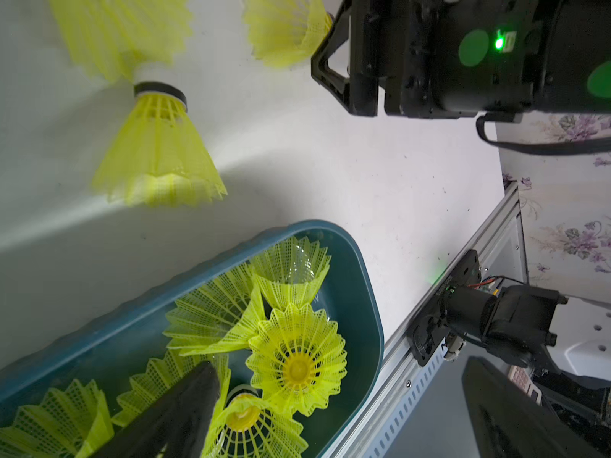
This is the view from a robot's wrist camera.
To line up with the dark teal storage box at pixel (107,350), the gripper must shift left.
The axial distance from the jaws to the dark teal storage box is 1.9 inches.
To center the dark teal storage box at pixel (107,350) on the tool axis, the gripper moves 5.9 inches to the left and 2.0 inches down.
